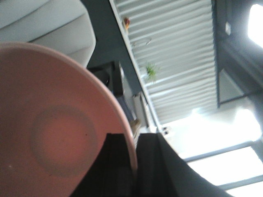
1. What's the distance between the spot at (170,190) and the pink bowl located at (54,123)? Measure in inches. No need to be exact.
5 in
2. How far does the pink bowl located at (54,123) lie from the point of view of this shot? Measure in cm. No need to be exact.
17 cm
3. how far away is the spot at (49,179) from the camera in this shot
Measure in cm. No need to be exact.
17 cm
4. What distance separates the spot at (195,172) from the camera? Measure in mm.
77 mm
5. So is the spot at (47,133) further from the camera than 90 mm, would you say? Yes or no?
yes
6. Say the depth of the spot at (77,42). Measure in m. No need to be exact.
1.07 m
